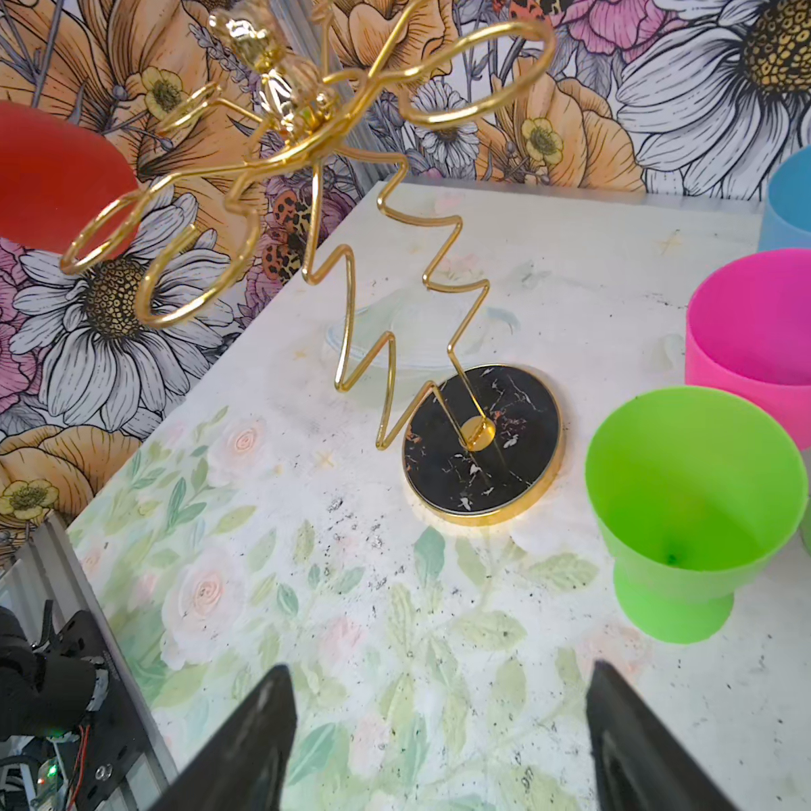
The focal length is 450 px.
### In a 1x2 grid whose cells are indexed by increasing x, which cell contains the green bowl located at (x=697, y=477), column 1 or column 0?
[1] column 1 [2] column 0
1

### If the image were cropped to keep only x >= width / 2, would the pink bowl located at (x=797, y=319) be cut out?
[1] no [2] yes
1

